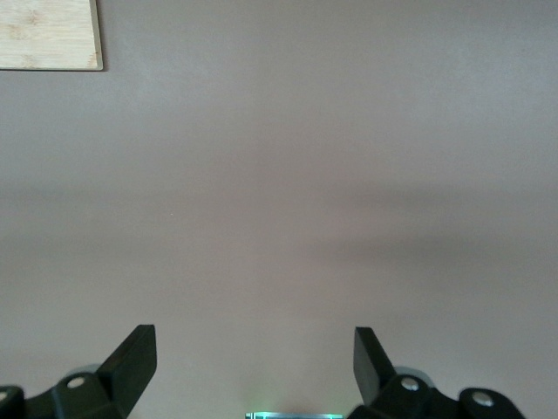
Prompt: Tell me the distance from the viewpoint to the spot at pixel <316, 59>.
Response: Approximately 0.493 meters

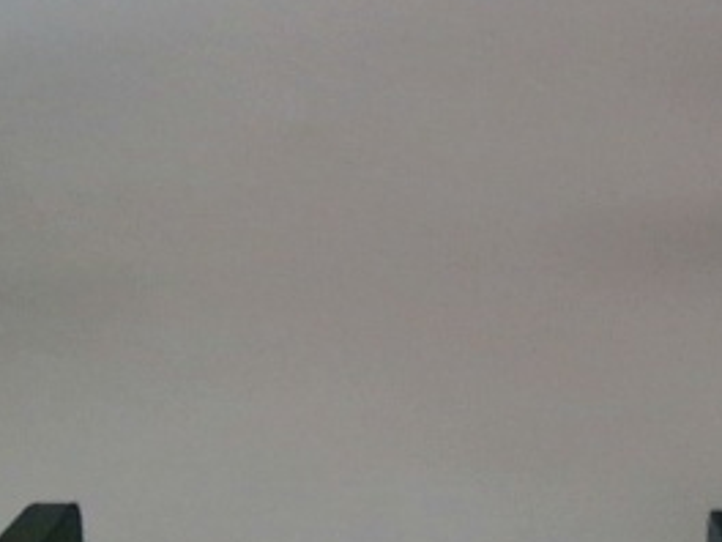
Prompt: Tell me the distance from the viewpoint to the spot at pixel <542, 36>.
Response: Approximately 0.539 meters

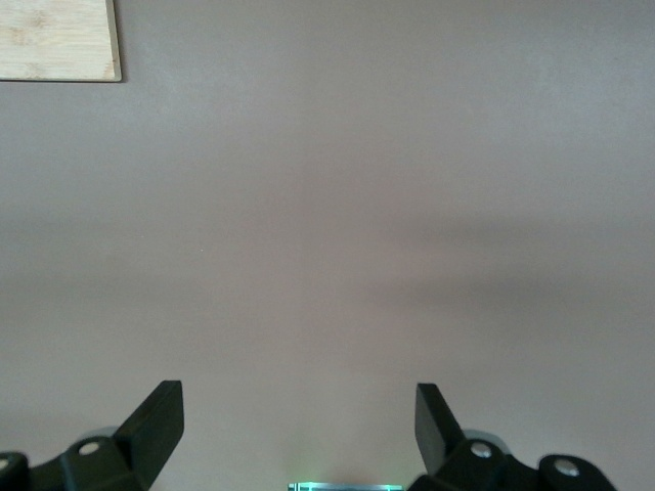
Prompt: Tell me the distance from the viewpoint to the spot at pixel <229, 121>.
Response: Approximately 0.511 meters

